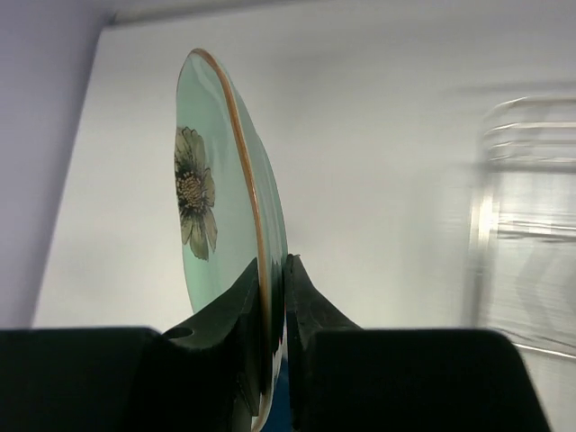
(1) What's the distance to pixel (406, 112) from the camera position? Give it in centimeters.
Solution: approximately 41.2 cm
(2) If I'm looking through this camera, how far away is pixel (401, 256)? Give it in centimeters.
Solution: approximately 38.2 cm
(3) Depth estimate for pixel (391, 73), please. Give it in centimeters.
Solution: approximately 42.9 cm
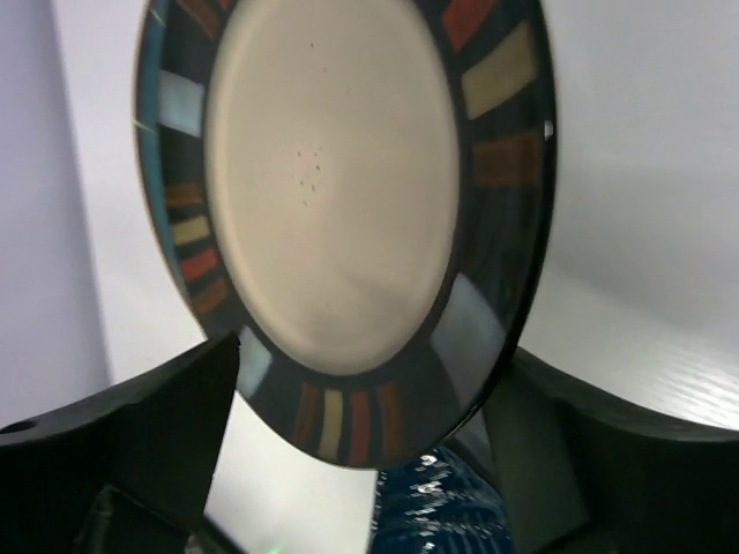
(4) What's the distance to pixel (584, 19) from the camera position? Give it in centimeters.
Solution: approximately 15.3 cm
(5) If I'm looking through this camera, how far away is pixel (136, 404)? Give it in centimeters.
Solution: approximately 8.7 cm
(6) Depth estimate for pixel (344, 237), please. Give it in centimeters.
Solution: approximately 18.9 cm
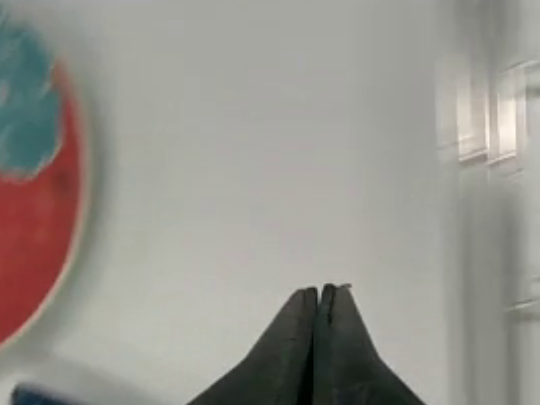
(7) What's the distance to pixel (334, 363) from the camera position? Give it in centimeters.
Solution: approximately 10.4 cm
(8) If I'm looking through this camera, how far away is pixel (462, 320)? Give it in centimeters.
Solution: approximately 37.4 cm
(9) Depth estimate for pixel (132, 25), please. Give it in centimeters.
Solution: approximately 45.6 cm
